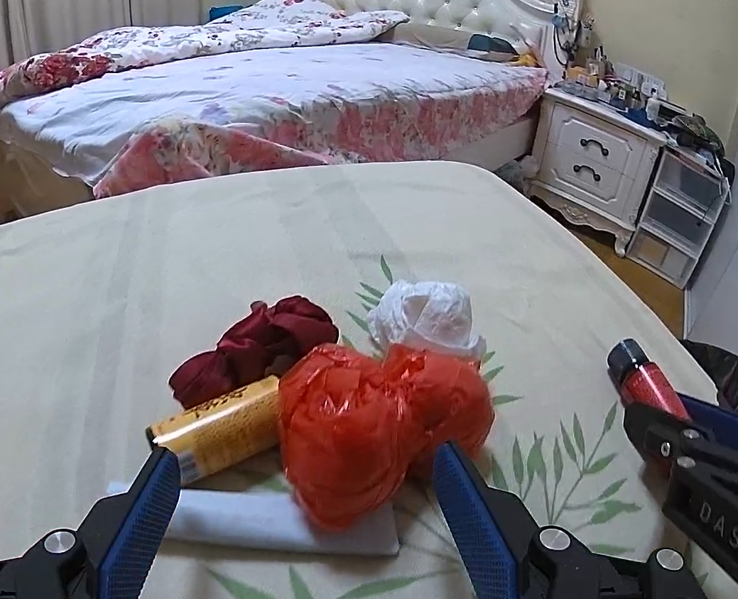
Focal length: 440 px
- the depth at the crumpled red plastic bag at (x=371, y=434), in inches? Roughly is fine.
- approximately 4 in
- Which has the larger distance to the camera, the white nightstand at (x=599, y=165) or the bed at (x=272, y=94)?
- the white nightstand
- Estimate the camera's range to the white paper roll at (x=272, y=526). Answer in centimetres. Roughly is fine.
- approximately 12 cm
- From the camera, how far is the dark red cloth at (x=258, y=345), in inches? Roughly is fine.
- approximately 6 in
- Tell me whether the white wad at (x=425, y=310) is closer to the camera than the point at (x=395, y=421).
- no
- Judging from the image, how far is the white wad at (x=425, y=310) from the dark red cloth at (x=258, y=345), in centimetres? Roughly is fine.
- approximately 6 cm
